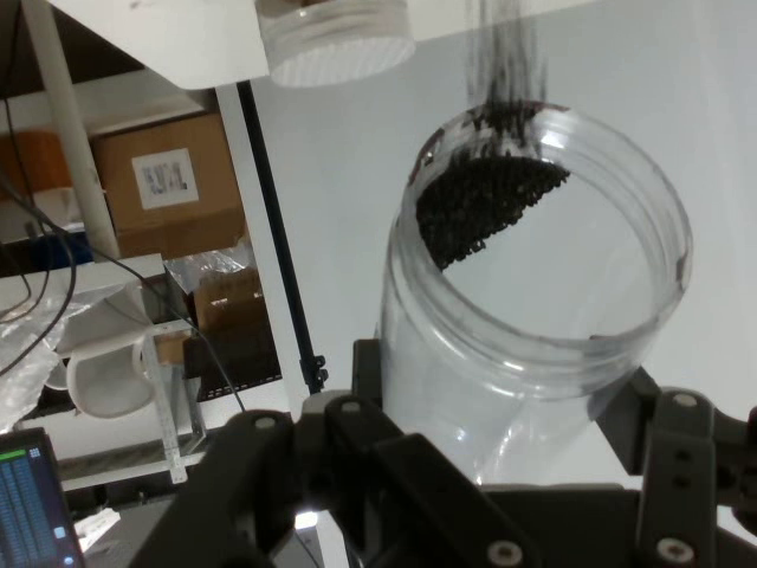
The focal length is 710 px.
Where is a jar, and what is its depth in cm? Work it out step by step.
Location: (319, 42)
Edges: (264, 43), (414, 43)
Span in the image = 414 - 264 = 150 px
Physical span: about 6.3 cm
Depth = focal length * physical span / span in the image = 710 * 6.3 / 150 = 29.8 cm
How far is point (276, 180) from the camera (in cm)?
110.2
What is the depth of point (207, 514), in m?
0.11
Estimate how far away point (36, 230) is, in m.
1.20
